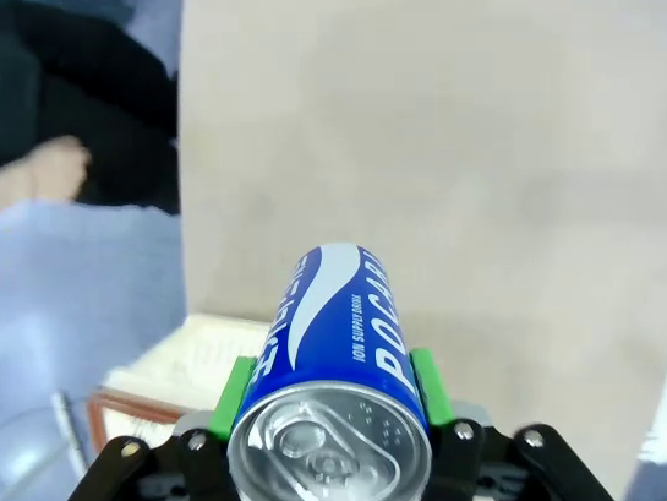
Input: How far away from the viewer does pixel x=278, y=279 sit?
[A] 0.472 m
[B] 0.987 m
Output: [A] 0.472 m
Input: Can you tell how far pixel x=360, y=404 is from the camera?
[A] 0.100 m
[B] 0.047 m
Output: [A] 0.100 m
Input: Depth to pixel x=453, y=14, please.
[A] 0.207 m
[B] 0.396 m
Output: [B] 0.396 m
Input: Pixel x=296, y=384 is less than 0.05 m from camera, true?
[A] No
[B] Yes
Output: [A] No
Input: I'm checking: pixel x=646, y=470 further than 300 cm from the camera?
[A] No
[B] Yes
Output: [A] No
